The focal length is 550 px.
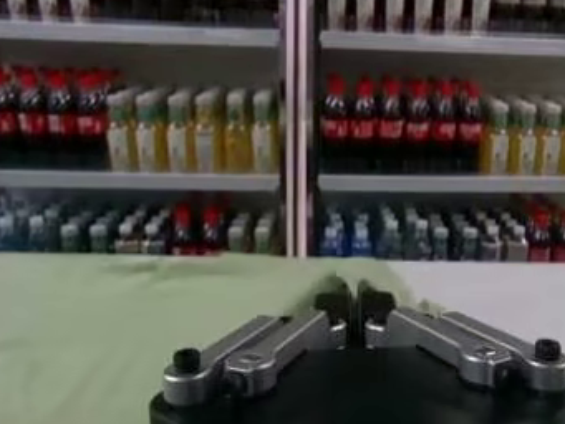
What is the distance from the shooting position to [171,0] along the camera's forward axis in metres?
1.431

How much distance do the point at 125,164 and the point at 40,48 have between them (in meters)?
0.550

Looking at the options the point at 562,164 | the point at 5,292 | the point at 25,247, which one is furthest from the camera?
the point at 25,247

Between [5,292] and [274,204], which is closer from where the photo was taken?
[5,292]

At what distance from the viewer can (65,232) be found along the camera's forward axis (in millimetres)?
1544

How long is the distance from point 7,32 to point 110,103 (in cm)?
27.7

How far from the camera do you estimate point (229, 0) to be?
1421 millimetres

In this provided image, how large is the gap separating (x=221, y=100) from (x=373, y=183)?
464 millimetres

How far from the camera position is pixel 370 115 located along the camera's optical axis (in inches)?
55.53

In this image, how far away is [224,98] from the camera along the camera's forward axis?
151.9 cm

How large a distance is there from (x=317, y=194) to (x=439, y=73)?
1.985ft

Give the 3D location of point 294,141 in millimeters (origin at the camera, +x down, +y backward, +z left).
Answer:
(-168, -1329, -33)

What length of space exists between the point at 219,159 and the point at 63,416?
1149 millimetres

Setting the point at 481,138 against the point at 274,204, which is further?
the point at 274,204

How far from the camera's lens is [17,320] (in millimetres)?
491

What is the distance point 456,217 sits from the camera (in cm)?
154.5

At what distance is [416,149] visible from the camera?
1425 mm

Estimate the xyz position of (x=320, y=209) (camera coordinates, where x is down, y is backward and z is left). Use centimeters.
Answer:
(-0.6, -142.8, -10.3)

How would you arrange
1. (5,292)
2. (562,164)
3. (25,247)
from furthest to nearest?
1. (25,247)
2. (562,164)
3. (5,292)

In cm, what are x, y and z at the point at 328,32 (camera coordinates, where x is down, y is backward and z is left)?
(-44.0, -134.7, -11.7)

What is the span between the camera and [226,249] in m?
1.521

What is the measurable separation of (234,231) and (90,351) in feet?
3.526
